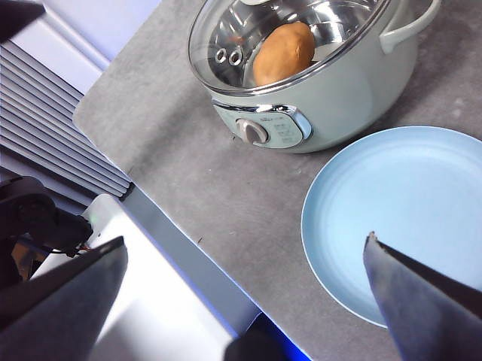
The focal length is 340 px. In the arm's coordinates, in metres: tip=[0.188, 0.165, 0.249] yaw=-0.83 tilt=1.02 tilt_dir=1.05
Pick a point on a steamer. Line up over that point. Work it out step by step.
Steamer: pixel (316, 89)
Going straight down, the gripper lands at: (356, 336)
Error right in the image ≈ 0.018 m (as if seen from straight overhead; perspective puts the point's pixel left of the landing spot)
Error up in the image ≈ 0.195 m
Image right, in the arm's axes = (cos(yaw), sin(yaw)) = (cos(-0.83), sin(-0.83)) = (0.675, -0.738)
Image up, in the arm's axes = (-sin(yaw), cos(yaw)) = (0.738, 0.675)
Move = error right × image right + error up × image up = 0.018 × (0.675, -0.738) + 0.195 × (0.738, 0.675) = (0.156, 0.118) m
Target = tip + move = (0.188, 0.165) + (0.156, 0.118) = (0.344, 0.283) m
Distance to move = √(0.156² + 0.118²) = 0.196 m
Lined up already (within 0.02 m)? 0.196 ≥ 0.02, so no
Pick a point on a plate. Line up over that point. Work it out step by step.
Plate: pixel (407, 219)
Going straight down, the gripper lands at: (356, 336)
Error right in the image ≈ 0.068 m
Error up in the image ≈ 0.101 m
Image right, in the arm's axes = (cos(yaw), sin(yaw)) = (cos(-0.83), sin(-0.83)) = (0.675, -0.738)
Image up, in the arm's axes = (-sin(yaw), cos(yaw)) = (0.738, 0.675)
Move = error right × image right + error up × image up = 0.068 × (0.675, -0.738) + 0.101 × (0.738, 0.675) = (0.120, 0.018) m
Target = tip + move = (0.188, 0.165) + (0.120, 0.018) = (0.308, 0.183) m
Distance to move = √(0.120² + 0.018²) = 0.121 m
Lined up already (within 0.02 m)? 0.121 ≥ 0.02, so no
